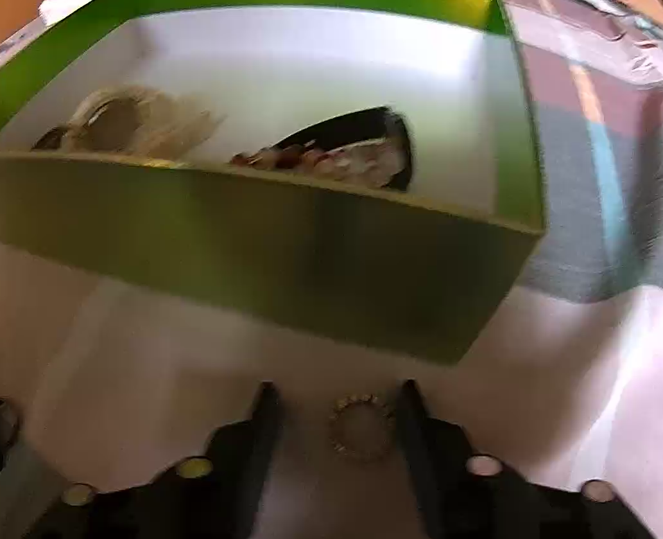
Which is closest to the camera between the spot at [632, 78] and the bedsheet at [633, 388]? -> the bedsheet at [633, 388]
Range to the spot at [153, 324]? Answer in cm. -> 13.9 cm
Please report the distance between the lens and the spot at [657, 272]. Answer in cm. -> 12.4 cm
Give the depth of the green box at [230, 254] relative to the camera. Answer in cm. -> 10.6 cm
Is it the spot at [257, 383] or the spot at [160, 173] that's closer to the camera? -> the spot at [160, 173]
How far does the green box at [230, 254] sit from the bedsheet at [633, 388]? Answer in cm. -> 14.9 cm
The spot at [153, 324] from the spot at [160, 173], distance? Answer in cm. -> 7.5 cm
Find the distance between the spot at [283, 434] and the camera. Answer in cm. -> 11.6 cm
